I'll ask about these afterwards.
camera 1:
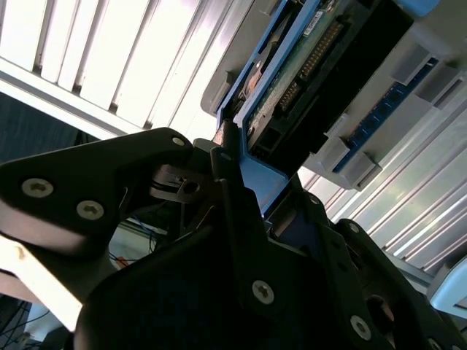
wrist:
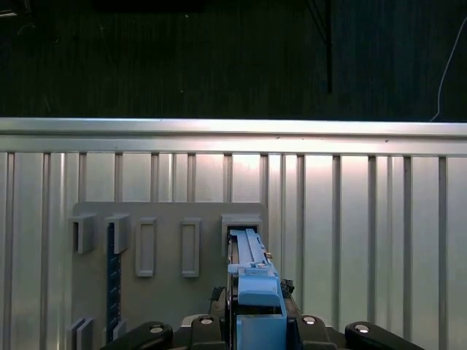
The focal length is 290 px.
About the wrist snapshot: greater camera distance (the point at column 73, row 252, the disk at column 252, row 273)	the point at column 73, row 252
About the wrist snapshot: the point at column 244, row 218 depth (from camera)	28.7cm
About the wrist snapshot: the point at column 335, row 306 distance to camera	31.2cm
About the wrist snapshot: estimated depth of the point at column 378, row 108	113.7cm
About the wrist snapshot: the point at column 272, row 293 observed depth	12.6cm
